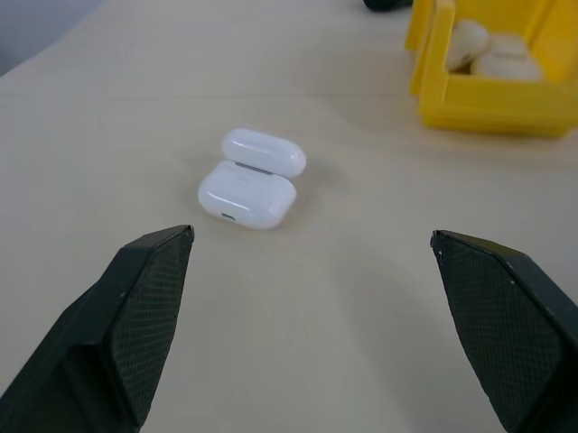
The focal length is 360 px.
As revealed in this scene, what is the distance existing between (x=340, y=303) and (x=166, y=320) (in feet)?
0.285

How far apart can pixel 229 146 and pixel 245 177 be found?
0.026m

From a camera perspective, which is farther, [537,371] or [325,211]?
[325,211]

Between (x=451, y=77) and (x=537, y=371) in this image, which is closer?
(x=537, y=371)

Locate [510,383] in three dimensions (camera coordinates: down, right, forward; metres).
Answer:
(0.031, 0.042, 0.066)

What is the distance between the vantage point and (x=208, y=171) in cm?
22.1

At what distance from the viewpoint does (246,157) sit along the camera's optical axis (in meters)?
0.208

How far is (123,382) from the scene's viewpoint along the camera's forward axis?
0.060 metres

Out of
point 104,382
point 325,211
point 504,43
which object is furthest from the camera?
point 504,43

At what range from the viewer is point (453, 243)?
91 millimetres

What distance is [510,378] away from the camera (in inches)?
2.59

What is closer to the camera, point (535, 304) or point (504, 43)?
point (535, 304)

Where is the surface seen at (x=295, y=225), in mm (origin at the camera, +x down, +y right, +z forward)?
(4, 4, 193)

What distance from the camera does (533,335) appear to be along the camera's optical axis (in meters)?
0.061

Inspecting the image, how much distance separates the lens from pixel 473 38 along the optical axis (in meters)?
0.270

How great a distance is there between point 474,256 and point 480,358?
0.022 metres

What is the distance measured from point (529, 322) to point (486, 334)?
0.040ft

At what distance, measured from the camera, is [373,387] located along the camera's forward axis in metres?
0.119

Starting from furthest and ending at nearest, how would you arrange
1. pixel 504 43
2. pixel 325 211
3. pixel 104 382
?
1. pixel 504 43
2. pixel 325 211
3. pixel 104 382

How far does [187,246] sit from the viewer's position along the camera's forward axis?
9.5 centimetres

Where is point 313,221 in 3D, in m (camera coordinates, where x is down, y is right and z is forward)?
(0.002, 0.014, 0.193)

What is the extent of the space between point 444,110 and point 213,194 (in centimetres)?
15.7
